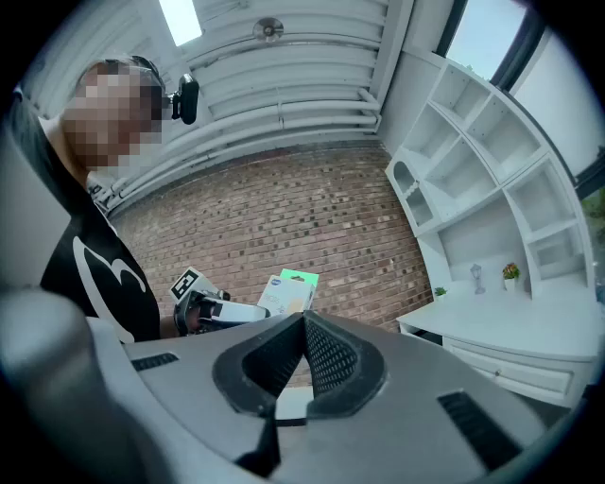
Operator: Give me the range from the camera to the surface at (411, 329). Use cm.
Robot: Around 80.5 cm
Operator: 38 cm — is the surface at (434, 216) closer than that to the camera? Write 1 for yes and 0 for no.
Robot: 0
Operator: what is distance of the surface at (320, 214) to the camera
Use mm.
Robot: Around 1248 mm
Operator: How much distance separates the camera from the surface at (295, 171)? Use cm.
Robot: Around 141.9 cm
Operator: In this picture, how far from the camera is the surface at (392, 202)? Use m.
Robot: Around 1.278 m
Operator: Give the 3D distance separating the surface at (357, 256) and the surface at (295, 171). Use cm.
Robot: Around 105.3 cm
